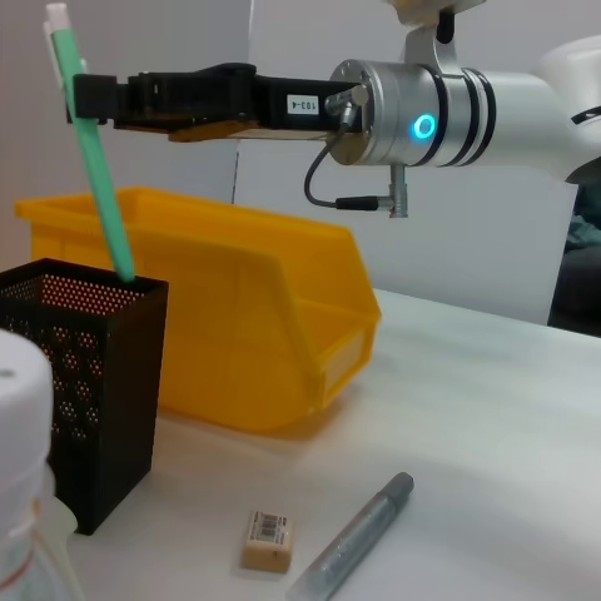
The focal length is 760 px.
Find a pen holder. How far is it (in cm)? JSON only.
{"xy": [97, 326], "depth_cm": 33.5}
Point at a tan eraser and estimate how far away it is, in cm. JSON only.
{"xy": [269, 539], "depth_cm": 35.9}
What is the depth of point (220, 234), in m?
0.59
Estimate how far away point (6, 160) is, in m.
0.59
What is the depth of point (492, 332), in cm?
79.2
